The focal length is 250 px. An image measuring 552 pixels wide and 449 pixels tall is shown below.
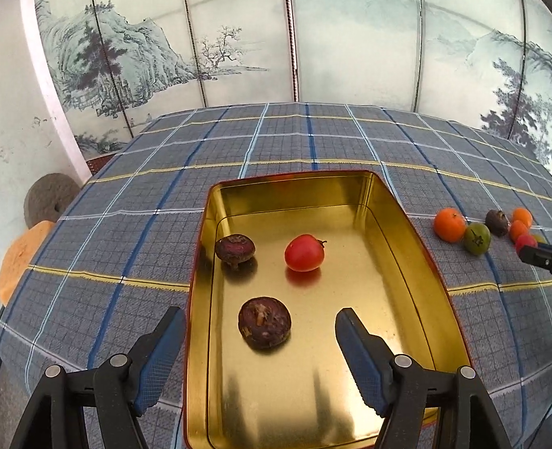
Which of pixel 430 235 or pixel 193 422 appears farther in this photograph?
pixel 430 235

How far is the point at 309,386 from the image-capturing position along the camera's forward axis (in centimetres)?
14.4

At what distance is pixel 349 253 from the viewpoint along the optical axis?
0.228 metres

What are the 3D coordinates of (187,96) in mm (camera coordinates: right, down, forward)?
(-419, -638, 1046)

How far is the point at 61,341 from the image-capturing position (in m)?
0.158

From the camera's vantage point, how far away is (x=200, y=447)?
89mm

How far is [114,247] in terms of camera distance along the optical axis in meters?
0.253

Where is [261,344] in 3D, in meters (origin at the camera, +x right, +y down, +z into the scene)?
(-0.009, 0.082, 0.155)

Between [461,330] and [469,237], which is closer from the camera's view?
[461,330]

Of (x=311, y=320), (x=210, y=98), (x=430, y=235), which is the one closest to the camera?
(x=311, y=320)

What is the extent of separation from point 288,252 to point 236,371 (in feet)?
0.343

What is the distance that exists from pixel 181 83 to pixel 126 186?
36.42 inches

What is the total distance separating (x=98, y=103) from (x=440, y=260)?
1.607m

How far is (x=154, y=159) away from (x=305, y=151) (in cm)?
27.6

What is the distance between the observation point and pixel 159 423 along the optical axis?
12.0 centimetres

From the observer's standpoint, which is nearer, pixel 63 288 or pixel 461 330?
pixel 461 330

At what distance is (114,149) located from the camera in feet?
4.107

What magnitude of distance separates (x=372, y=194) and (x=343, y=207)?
0.120 feet

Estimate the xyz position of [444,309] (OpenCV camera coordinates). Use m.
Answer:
(0.120, 0.056, 0.137)

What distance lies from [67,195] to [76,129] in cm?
43.8

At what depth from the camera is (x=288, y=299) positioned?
19.7 centimetres

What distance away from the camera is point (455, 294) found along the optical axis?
0.183 metres

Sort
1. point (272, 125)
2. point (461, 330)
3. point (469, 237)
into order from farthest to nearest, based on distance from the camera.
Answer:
point (272, 125)
point (469, 237)
point (461, 330)
